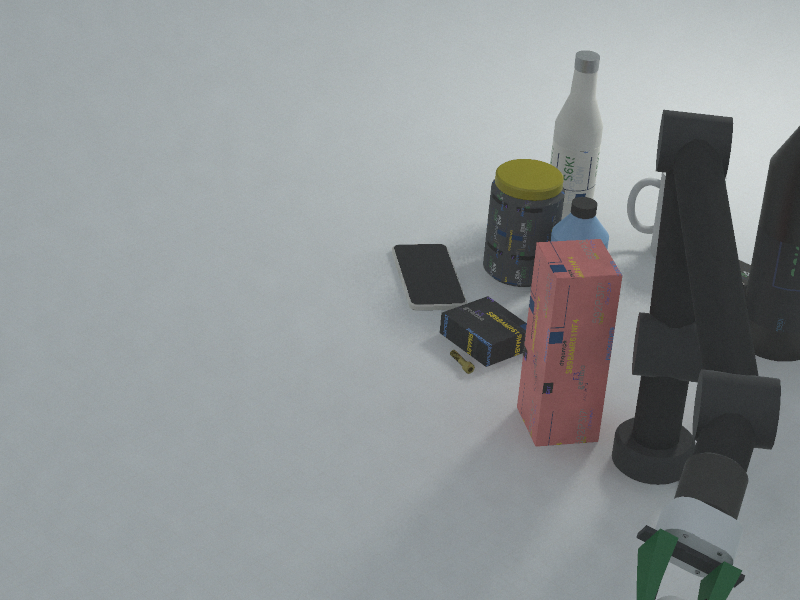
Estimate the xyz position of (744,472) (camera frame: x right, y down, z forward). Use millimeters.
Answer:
(306, 153, 1940)

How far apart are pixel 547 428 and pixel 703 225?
0.323m

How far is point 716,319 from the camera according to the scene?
2050mm

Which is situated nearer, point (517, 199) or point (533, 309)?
point (533, 309)

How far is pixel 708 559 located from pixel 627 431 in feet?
1.433

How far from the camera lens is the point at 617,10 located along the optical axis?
11.044ft

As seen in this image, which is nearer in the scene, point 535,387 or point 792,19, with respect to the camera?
point 535,387

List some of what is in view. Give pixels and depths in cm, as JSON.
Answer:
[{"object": "bottle", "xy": [579, 132], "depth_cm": 268.9}, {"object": "phone", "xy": [428, 277], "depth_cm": 262.4}]

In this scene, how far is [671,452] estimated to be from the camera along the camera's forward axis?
2.301 m

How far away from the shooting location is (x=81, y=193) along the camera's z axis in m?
2.756

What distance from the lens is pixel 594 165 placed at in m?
2.724

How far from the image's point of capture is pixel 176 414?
2.356m

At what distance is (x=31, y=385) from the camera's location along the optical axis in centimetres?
238.4

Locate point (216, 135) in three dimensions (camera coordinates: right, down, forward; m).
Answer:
(-0.245, -0.220, 2.917)

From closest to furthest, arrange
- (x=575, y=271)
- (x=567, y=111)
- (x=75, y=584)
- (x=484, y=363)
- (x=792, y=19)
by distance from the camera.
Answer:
1. (x=75, y=584)
2. (x=575, y=271)
3. (x=484, y=363)
4. (x=567, y=111)
5. (x=792, y=19)

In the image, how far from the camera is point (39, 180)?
277.7 cm

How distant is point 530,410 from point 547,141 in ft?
2.288

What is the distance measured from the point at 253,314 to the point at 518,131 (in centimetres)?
61.2
